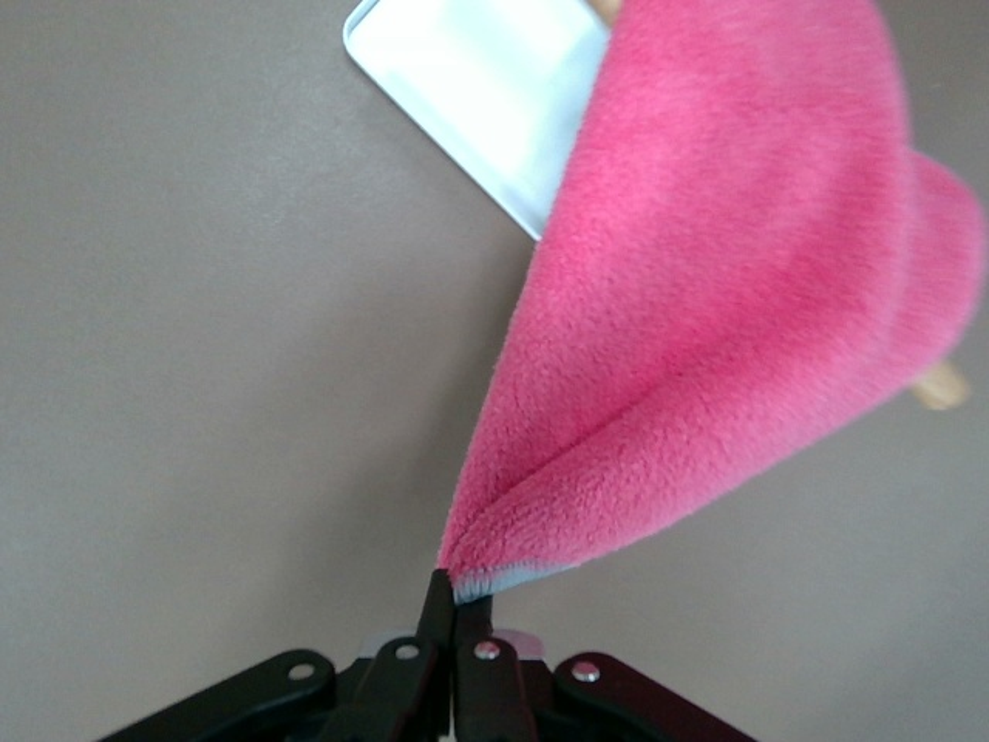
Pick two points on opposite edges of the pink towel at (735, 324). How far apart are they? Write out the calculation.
Physical size ≈ 12.5 cm
Edges: (534, 256), (907, 383)
Size in pixels = √((907 - 534)² + (383 - 256)²) = 394 px
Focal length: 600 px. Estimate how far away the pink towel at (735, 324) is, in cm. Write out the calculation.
Distance = focal length × physical size / size in pixels = 600 × 12.5 / 394 = 19.0 cm
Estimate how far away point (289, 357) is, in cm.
26.5
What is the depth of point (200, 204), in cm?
24.6
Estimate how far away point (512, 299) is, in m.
0.279
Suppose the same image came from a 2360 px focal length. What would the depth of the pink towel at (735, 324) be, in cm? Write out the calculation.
Distance = focal length × physical size / size in pixels = 2360 × 12.5 / 394 = 74.9 cm
